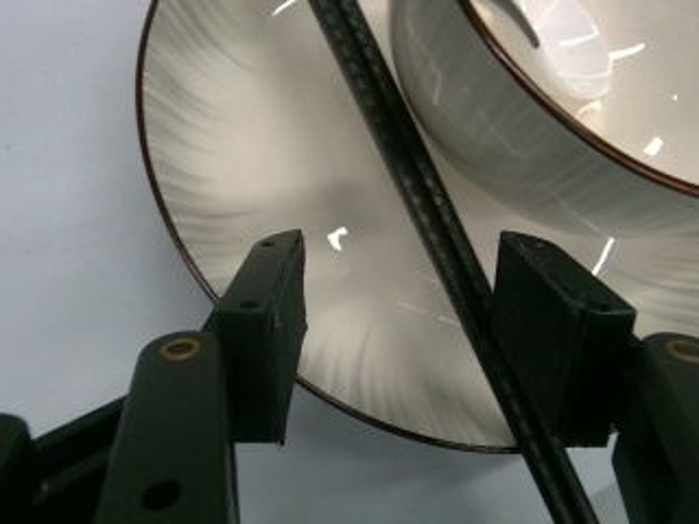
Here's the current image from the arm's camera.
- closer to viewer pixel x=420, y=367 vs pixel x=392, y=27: Pixel x=392, y=27.
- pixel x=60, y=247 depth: 12.7 cm.
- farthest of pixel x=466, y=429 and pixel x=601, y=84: Pixel x=601, y=84.
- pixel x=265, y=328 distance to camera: 7.2 cm.
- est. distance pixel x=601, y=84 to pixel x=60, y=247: 17.2 cm.
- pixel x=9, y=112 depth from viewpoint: 13.4 cm.
